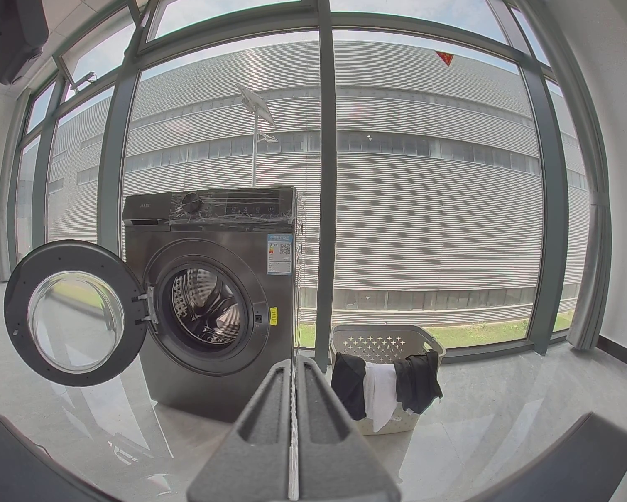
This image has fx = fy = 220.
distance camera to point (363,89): 978 millimeters.
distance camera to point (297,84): 1033 millimeters.
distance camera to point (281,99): 1047 millimeters.
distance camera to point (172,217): 549 millimeters.
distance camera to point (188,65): 1053 millimeters.
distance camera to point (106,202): 1056 millimeters.
